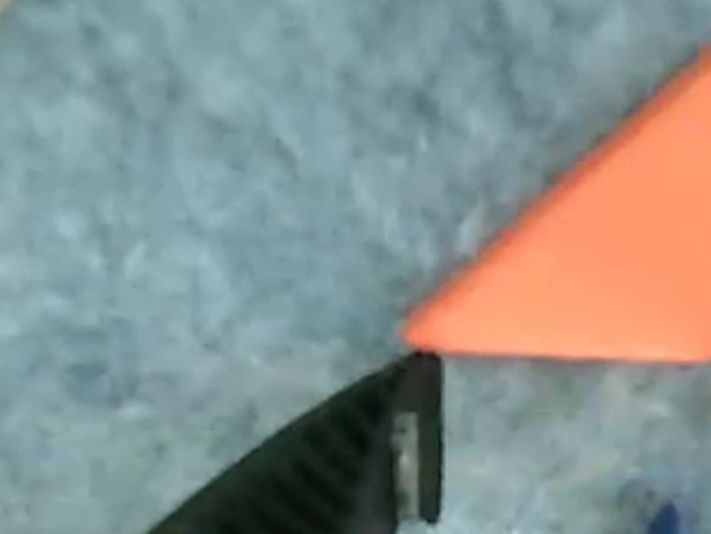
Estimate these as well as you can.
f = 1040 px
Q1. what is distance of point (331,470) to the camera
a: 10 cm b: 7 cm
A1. a: 10 cm

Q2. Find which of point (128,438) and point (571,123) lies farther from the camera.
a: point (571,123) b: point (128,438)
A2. b: point (128,438)

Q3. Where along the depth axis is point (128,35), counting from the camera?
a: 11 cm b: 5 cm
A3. a: 11 cm

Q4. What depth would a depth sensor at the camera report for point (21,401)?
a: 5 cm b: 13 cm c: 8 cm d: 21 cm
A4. b: 13 cm

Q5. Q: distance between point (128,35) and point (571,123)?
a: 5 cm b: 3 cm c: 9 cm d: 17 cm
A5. a: 5 cm

